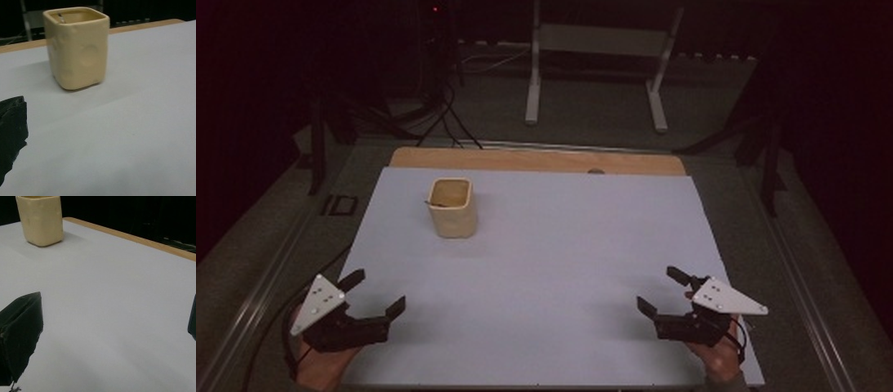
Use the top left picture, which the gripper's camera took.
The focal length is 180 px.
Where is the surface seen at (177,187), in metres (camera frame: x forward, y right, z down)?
(0.181, 0.081, 0.091)

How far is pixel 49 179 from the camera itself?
0.181 meters

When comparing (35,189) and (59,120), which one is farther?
(59,120)

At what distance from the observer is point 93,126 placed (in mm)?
240

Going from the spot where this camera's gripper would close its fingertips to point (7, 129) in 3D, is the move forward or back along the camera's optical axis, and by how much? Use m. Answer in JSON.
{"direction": "back", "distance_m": 0.042}

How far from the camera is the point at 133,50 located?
1.432 ft

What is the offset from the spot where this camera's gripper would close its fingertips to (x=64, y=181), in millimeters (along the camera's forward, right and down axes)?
(66, -43, 78)

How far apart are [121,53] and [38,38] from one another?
185.4 centimetres

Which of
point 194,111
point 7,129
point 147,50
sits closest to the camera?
point 7,129

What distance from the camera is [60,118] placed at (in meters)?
0.248

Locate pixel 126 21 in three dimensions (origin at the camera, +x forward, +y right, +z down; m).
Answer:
(2.564, 0.405, -1.104)

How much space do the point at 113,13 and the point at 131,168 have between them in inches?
99.27

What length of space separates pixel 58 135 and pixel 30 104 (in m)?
0.079

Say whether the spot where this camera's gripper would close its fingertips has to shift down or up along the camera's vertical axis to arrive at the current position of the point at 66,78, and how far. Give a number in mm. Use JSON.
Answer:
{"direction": "up", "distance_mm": 39}

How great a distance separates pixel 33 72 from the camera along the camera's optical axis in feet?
1.114

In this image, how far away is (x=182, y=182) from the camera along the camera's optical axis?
0.185 m

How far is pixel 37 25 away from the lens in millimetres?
1653

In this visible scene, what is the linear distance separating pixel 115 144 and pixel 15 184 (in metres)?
0.117

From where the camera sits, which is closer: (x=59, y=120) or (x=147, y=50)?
(x=59, y=120)

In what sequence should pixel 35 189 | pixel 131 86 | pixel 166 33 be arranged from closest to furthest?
pixel 35 189 < pixel 131 86 < pixel 166 33

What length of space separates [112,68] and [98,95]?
9.4 cm

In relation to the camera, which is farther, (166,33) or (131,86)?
(166,33)

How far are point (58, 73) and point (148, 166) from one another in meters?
0.186

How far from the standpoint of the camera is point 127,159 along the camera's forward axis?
203 millimetres

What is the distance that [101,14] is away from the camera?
268 mm

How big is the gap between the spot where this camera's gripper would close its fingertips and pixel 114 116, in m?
0.145

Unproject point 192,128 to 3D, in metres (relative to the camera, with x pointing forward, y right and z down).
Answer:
(0.244, 0.129, 0.042)
